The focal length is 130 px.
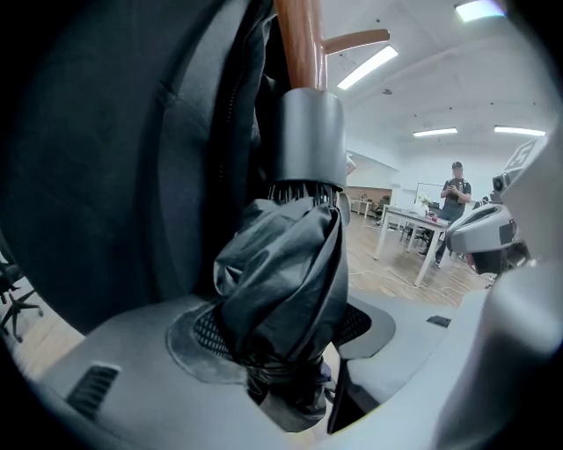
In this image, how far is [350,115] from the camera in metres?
2.838

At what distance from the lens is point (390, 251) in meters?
2.078

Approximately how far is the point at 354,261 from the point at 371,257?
411 millimetres

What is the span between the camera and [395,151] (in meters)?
3.520

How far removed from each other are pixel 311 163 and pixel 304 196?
0.025m

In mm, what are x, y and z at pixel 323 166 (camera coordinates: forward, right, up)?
(92, 31, 43)

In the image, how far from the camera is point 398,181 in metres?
3.953

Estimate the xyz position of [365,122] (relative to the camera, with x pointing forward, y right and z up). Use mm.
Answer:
(2964, 2457, 2998)

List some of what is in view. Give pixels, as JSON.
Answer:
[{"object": "wooden coat stand", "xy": [299, 39]}, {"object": "folded black umbrella", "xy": [281, 282]}]

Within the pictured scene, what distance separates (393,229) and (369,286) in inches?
141.03

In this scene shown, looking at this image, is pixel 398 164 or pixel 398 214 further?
pixel 398 164

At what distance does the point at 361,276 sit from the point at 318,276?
1.767m

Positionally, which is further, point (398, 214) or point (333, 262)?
point (398, 214)

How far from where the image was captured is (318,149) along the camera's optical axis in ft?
0.297

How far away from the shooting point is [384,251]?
207.7cm

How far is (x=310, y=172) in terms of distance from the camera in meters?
0.092

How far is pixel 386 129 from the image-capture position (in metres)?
3.113

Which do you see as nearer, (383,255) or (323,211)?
(323,211)
